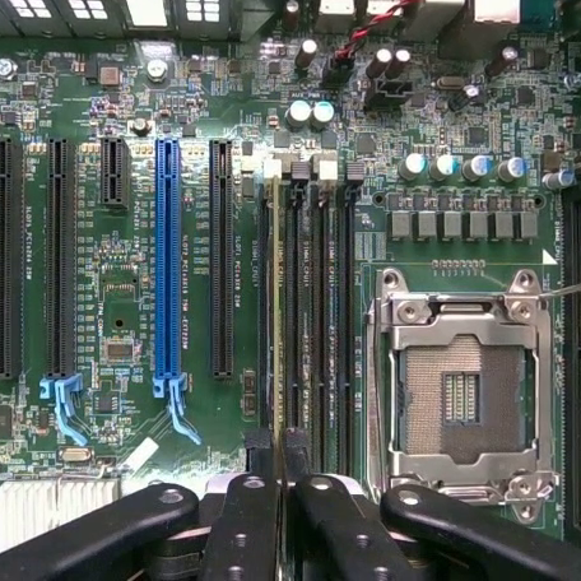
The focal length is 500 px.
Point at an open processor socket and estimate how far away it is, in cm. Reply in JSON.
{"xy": [461, 396], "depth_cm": 19.8}
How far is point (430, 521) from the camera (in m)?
0.090
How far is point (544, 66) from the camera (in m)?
0.205
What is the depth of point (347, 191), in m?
0.188
